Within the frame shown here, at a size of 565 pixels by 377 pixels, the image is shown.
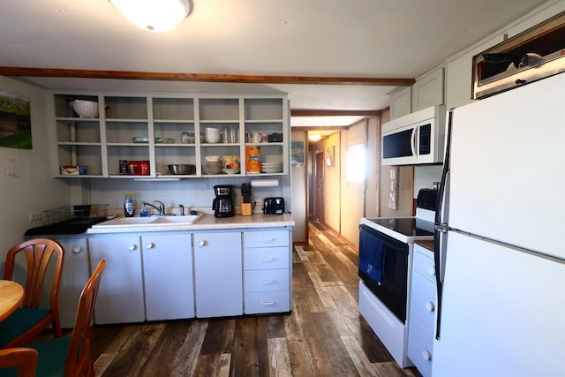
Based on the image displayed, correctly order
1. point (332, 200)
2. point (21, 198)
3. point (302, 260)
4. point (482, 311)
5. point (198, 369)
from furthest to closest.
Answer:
point (332, 200), point (302, 260), point (21, 198), point (198, 369), point (482, 311)

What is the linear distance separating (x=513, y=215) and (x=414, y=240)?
2.70ft

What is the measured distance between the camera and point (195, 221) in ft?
8.01

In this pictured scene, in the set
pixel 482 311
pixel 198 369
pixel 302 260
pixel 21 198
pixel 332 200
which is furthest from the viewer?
pixel 332 200

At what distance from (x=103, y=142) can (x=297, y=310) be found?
8.59ft

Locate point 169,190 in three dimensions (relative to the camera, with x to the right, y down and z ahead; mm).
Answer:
(-1318, 21, 2836)

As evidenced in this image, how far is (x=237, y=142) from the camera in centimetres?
273

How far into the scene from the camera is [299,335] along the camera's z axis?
212 centimetres

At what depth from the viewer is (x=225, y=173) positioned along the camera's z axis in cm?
273

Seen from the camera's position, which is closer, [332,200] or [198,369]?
[198,369]

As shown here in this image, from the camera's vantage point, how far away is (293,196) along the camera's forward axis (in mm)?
4684

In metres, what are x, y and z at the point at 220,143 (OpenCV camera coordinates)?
(-0.68, -0.49, 2.68)

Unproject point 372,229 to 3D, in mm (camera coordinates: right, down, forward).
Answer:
(775, 359, 2111)

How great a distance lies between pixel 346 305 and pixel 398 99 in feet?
7.51

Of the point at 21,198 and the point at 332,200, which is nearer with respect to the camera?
the point at 21,198

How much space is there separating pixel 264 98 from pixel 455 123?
6.57 ft

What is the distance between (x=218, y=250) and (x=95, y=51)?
5.98 feet

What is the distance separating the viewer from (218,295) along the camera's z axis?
2.35 metres

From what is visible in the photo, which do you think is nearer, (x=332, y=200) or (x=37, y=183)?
(x=37, y=183)

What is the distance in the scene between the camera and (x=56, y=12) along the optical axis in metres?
1.33

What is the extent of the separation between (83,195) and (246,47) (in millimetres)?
2495

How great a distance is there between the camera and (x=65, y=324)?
2.26m

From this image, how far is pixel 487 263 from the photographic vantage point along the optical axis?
98 cm
